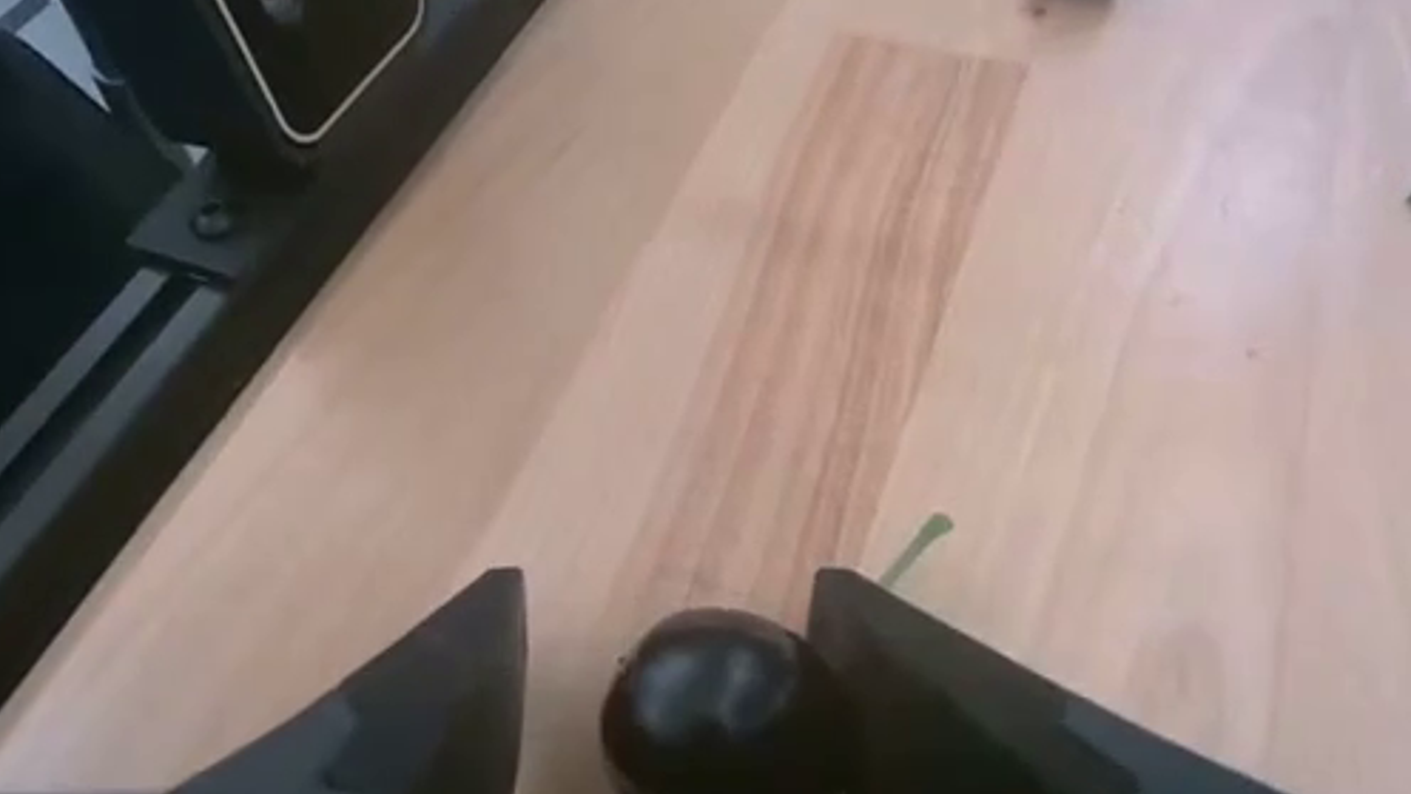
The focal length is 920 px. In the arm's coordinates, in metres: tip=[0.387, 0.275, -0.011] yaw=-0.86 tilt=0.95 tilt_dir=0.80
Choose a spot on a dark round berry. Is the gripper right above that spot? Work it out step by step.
Dark round berry: pixel (721, 735)
Spot straight below the gripper: (679, 636)
Gap right in the picture: about 0.004 m
Gap up in the picture: about -0.017 m
Picture right, in the arm's axes = (cos(yaw), sin(yaw)) = (cos(-0.86), sin(-0.86)) = (0.652, -0.758)
Picture up, in the arm's axes = (-sin(yaw), cos(yaw)) = (0.758, 0.652)
Move = gap right * picture right + gap up * picture up = 0.004 * (0.652, -0.758) + (-0.017) * (0.758, 0.652) = (-0.010, -0.014) m
Target = tip + move = (0.387, 0.275) + (-0.010, -0.014) = (0.377, 0.261) m
Length of the move = sqrt((-0.010)^2 + (-0.014)^2) = 0.017 m
Lined up (within 0.02 m)? 0.017 < 0.02, so yes
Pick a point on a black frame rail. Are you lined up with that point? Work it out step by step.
Black frame rail: pixel (109, 340)
Spot straight below the gripper: (679, 636)
Gap right in the picture: about -0.078 m
Gap up in the picture: about 0.043 m
Picture right, in the arm's axes = (cos(yaw), sin(yaw)) = (cos(-0.86), sin(-0.86)) = (0.652, -0.758)
Picture up, in the arm's axes = (-sin(yaw), cos(yaw)) = (0.758, 0.652)
Move = gap right * picture right + gap up * picture up = -0.078 * (0.652, -0.758) + 0.043 * (0.758, 0.652) = (-0.018, 0.087) m
Target = tip + move = (0.387, 0.275) + (-0.018, 0.087) = (0.369, 0.362) m
Length of the move = sqrt((-0.018)^2 + 0.087^2) = 0.089 m
Lined up (within 0.02 m)? 0.089 >= 0.02, so no
